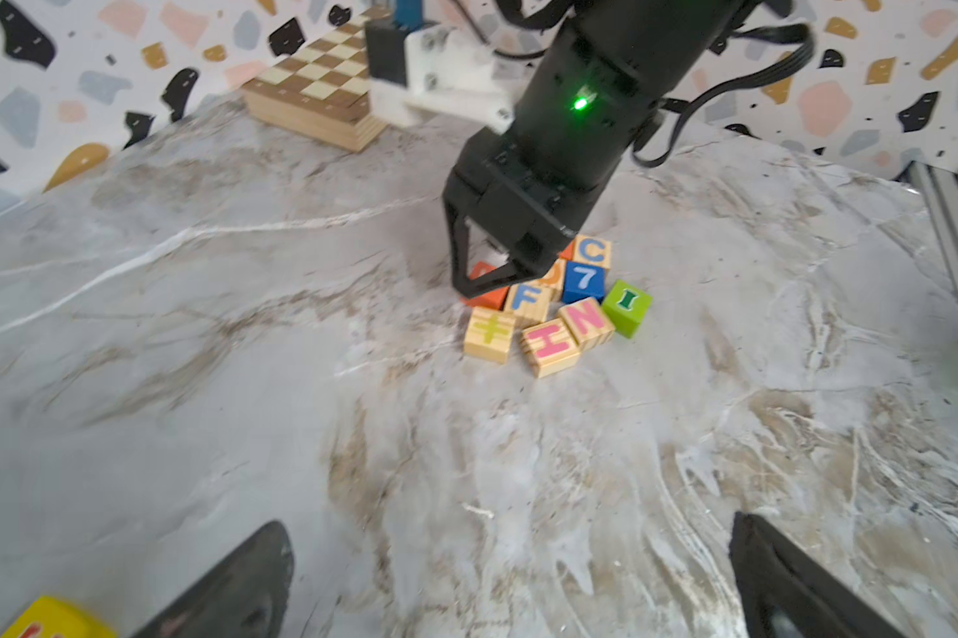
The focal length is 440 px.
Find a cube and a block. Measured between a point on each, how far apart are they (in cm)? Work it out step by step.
Cube: at (490, 332), depth ~ 29.3 cm
Block: at (551, 348), depth ~ 29.0 cm
Gap in the image plane ~ 4.1 cm
Depth gap = 29.3 - 29.0 = 0.3 cm
Straight-line distance = sqrt(gap in the image plane**2 + depth gap**2) = sqrt(4.1**2 + 0.3**2) = 4.1 cm
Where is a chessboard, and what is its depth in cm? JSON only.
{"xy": [310, 94], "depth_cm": 41.6}
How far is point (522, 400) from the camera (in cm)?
28.1
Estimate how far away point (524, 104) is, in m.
0.213
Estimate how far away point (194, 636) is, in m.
0.067
